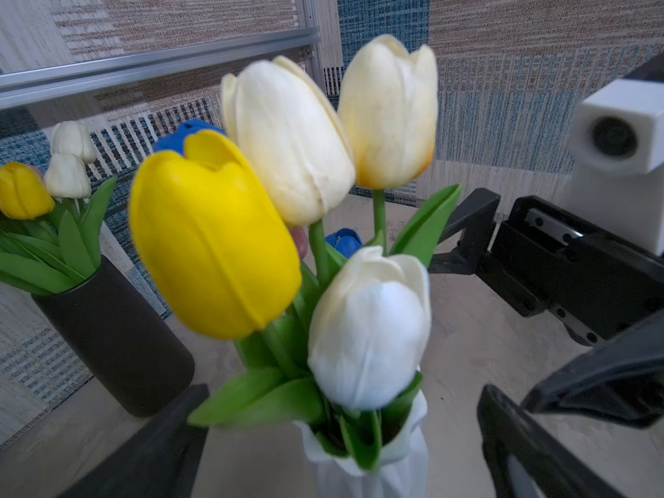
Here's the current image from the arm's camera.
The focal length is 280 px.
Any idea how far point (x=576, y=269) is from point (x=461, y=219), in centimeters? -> 7.0
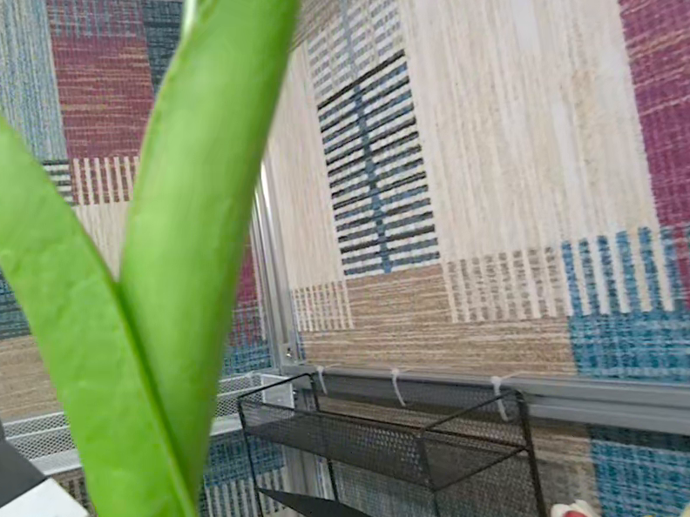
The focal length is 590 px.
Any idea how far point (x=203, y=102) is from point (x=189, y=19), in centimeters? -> 1.4
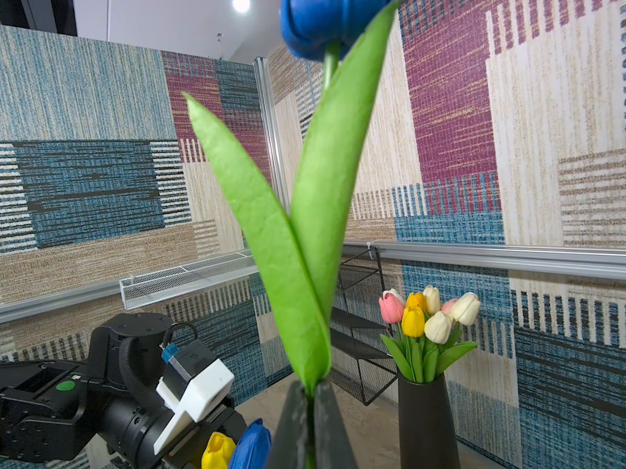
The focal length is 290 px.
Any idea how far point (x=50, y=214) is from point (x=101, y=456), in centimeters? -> 54.5
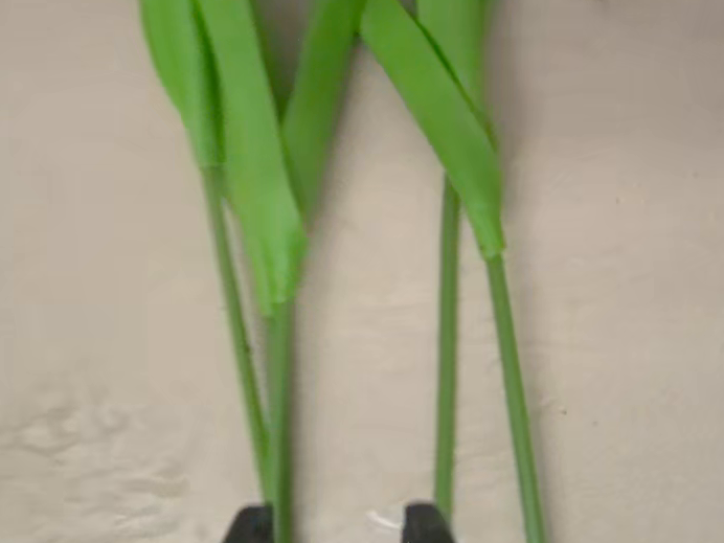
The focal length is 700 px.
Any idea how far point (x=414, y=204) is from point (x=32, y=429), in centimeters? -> 14.5
